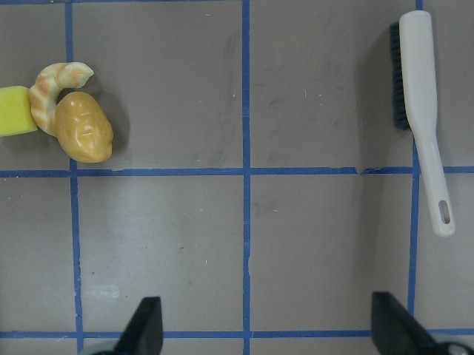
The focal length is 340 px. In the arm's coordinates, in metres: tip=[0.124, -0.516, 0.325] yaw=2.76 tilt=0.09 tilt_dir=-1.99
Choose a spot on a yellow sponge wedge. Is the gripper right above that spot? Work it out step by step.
Yellow sponge wedge: at (17, 121)
Spot straight below the gripper: (248, 217)
Gap right in the image ≈ -0.303 m
Gap up in the image ≈ 0.136 m
Image right, in the arm's axes = (cos(yaw), sin(yaw)) = (cos(2.76), sin(2.76)) = (-0.928, 0.372)
Image up, in the arm's axes = (-sin(yaw), cos(yaw)) = (-0.372, -0.928)
Move = gap right × image right + gap up × image up = -0.303 × (-0.928, 0.372) + 0.136 × (-0.372, -0.928) = (0.231, -0.239) m
Target = tip + move = (0.124, -0.516) + (0.231, -0.239) = (0.355, -0.755) m
Length of the move = √(0.231² + (-0.239)²) = 0.332 m
Lined up (within 0.02 m)? 0.332 ≥ 0.02, so no
